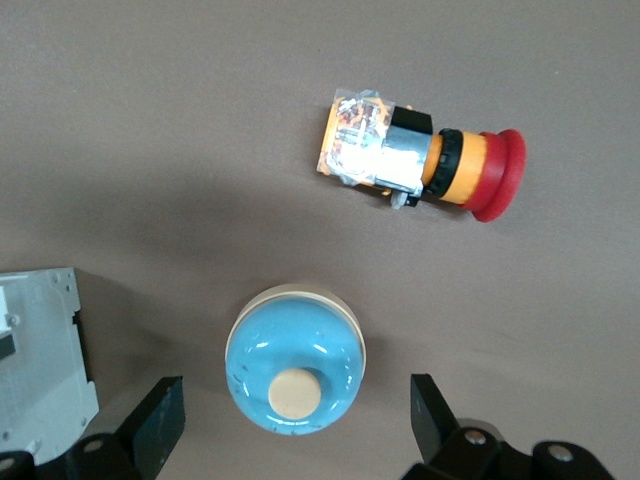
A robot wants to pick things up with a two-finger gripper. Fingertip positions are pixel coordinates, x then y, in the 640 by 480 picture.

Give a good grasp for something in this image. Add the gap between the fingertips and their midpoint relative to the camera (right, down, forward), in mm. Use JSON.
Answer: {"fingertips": [[206, 346], [390, 355]], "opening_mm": 83, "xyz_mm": [-10, 50, 175]}

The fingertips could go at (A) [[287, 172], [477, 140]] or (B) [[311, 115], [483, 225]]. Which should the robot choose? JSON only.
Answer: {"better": "B", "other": "finger_hits_object"}

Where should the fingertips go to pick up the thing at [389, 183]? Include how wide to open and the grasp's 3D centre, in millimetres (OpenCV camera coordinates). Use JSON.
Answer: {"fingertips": [[388, 231], [426, 89]], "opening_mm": 63, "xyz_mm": [37, -35, 168]}

